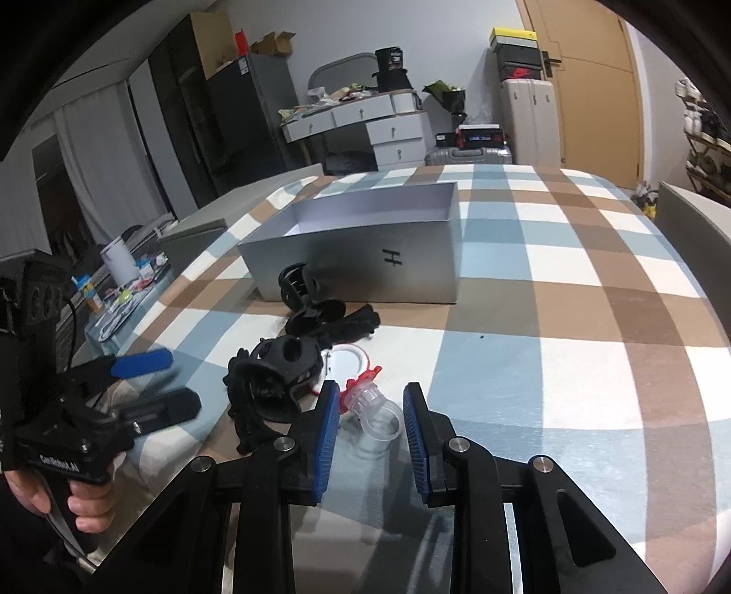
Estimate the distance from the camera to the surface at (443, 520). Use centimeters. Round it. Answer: Somewhere near 9 centimetres.
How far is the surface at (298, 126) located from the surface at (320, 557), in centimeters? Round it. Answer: That's roughly 211 centimetres.
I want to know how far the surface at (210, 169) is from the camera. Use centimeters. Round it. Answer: Roughly 205 centimetres.
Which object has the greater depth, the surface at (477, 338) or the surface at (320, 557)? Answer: The surface at (477, 338).
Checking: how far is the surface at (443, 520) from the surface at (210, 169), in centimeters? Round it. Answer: The distance is about 289 centimetres.
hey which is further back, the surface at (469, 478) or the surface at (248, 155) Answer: The surface at (248, 155) is the farther one.
